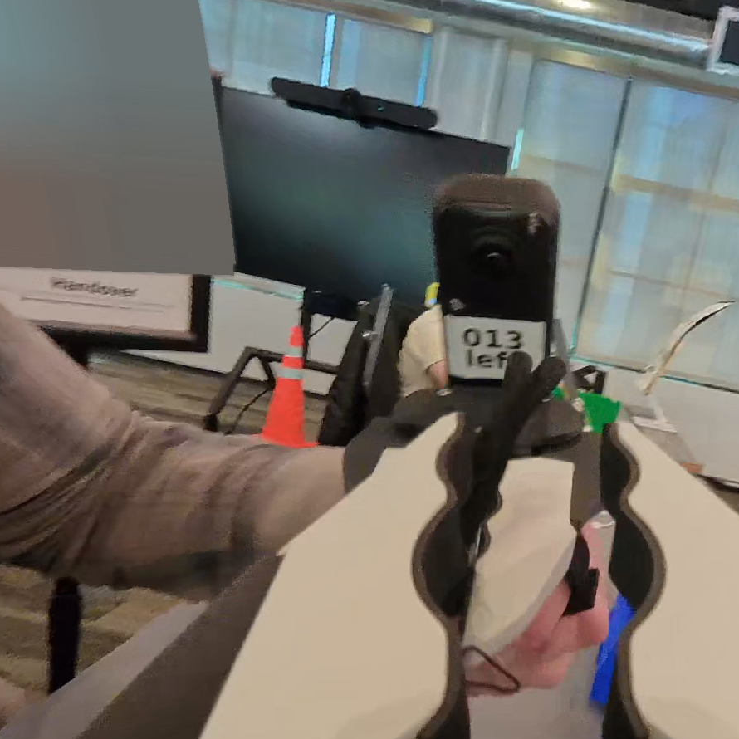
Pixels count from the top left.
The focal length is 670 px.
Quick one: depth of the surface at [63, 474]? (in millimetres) 417 mm
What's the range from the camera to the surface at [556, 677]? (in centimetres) 24.2 cm
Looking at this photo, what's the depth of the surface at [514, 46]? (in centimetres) 504.9 cm
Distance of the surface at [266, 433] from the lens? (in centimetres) 399.1 cm
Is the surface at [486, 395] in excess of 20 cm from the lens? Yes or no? Yes
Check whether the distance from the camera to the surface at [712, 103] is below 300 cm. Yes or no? No
